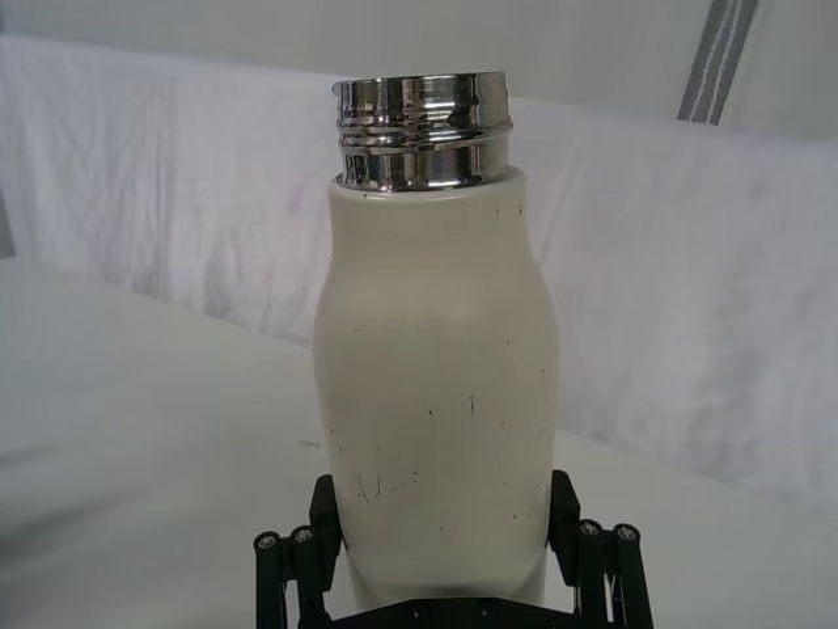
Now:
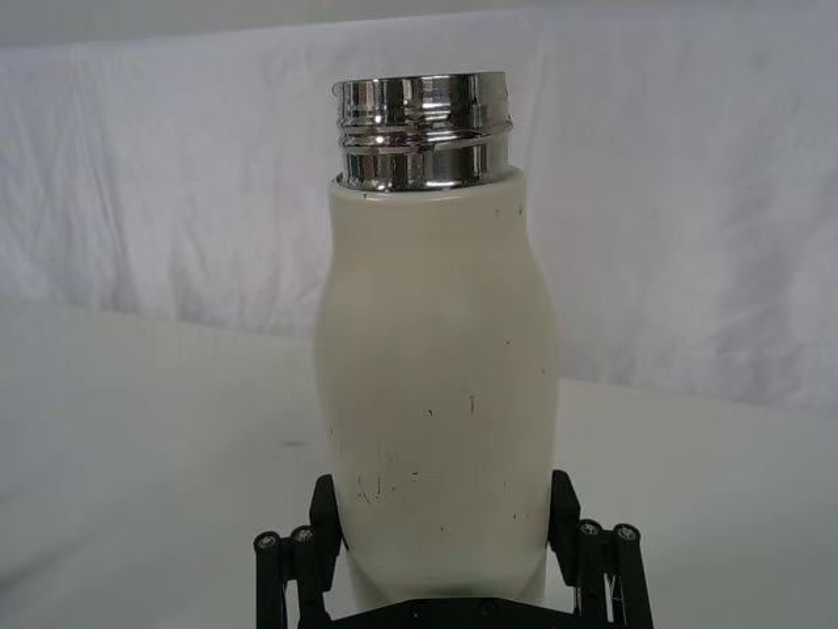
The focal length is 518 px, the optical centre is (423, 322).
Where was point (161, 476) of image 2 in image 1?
[188, 452]
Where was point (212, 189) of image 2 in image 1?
[262, 202]
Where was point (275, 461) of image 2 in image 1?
[289, 457]
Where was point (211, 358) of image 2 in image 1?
[235, 355]
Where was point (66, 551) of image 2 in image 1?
[103, 502]
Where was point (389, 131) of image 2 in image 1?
moved
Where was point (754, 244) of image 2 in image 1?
[737, 337]
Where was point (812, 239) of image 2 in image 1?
[786, 341]
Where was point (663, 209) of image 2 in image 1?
[662, 292]
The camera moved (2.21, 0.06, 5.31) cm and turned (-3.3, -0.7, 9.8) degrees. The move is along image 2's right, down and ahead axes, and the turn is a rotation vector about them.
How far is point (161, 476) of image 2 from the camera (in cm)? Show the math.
In image 1: (188, 452)
Lens distortion: small
Without the rotation = (188, 452) rotated by (3.3, 0.7, -9.8) degrees = (221, 457)
Shift in x = 221 - 161 = 60 px
Pixels from centre = 221 - 423 = -202 px
Depth = (focal length * move right - pixels from centre * move ahead) / shift = (518 * 2.21 - (-202) * 5.31) / 60 = (1144.78 - (-1072.62)) / 60 = 2217.4 / 60 = 37.0 cm
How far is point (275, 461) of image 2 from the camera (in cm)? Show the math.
In image 1: (289, 457)
Lens distortion: small
Without the rotation = (289, 457) rotated by (3.3, 0.7, -9.8) degrees = (320, 445)
Shift in x = 320 - 275 = 45 px
Pixels from centre = 320 - 423 = -103 px
Depth = (focal length * move right - pixels from centre * move ahead) / shift = (518 * 2.21 - (-103) * 5.31) / 45 = (1144.78 - (-546.93)) / 45 = 1691.71 / 45 = 37.6 cm
